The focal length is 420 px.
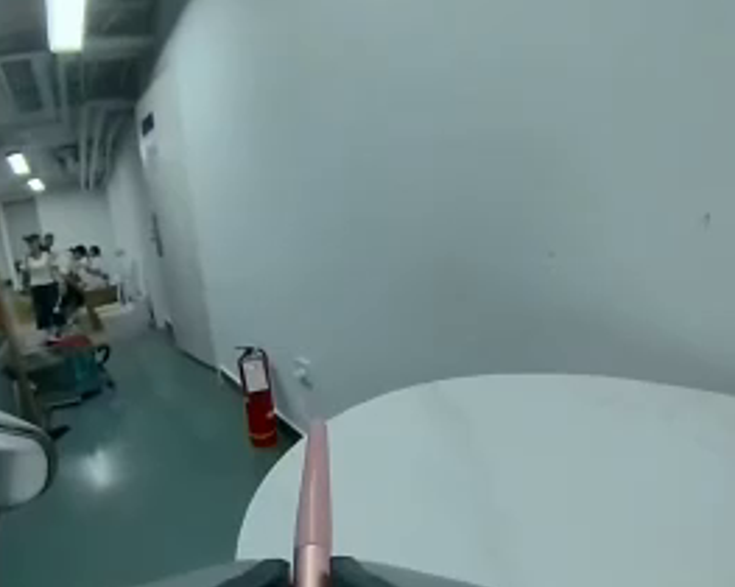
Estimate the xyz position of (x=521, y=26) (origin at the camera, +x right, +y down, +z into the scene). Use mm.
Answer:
(267, -458, 670)

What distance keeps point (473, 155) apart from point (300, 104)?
2.311 feet

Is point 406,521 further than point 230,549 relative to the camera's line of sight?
No

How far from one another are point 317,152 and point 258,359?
3.082 feet

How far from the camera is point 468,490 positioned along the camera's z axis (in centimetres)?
35.5

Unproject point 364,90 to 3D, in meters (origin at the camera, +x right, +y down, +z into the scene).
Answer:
(0.000, -0.506, 1.031)

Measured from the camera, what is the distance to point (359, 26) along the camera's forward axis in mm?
995

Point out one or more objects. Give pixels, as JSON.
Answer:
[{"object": "pink makeup brush", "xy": [308, 577]}]

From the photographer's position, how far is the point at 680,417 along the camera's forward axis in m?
0.439

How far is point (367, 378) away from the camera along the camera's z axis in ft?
4.105

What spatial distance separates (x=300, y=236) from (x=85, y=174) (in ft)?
11.992

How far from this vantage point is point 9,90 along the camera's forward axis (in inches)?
108.95

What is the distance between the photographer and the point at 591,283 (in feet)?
2.174

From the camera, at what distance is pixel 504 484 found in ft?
1.175

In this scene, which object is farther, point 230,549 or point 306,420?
point 306,420

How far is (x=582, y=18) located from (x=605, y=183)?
257 mm

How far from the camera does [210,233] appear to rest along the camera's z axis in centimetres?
225.0

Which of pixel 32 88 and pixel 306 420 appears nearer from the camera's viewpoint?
pixel 306 420
